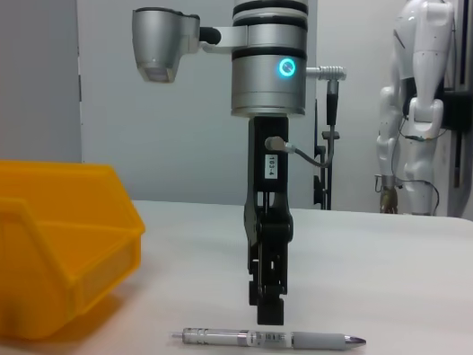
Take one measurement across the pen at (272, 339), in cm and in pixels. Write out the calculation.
True span ~ 14.9 cm
Edges: (171, 336), (365, 343)
Span in pixels = sqrt((365 - 171)**2 + (343 - 336)**2) = 194 px
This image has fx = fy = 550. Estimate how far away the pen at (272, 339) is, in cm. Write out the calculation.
Depth = focal length * true span / span in pixels = 550 * 14.9 / 194 = 42.2 cm
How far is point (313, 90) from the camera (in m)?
0.92
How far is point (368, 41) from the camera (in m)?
2.49
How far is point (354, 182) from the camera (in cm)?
257.8
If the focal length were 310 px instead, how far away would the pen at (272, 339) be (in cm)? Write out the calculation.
Depth = focal length * true span / span in pixels = 310 * 14.9 / 194 = 23.8 cm
